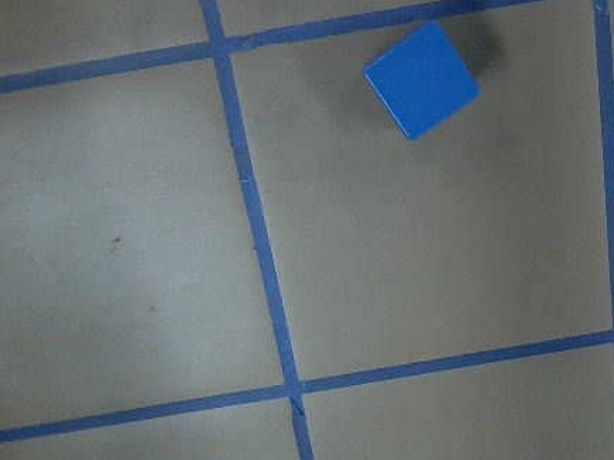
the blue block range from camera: 368 millimeters
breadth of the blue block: 48 millimeters
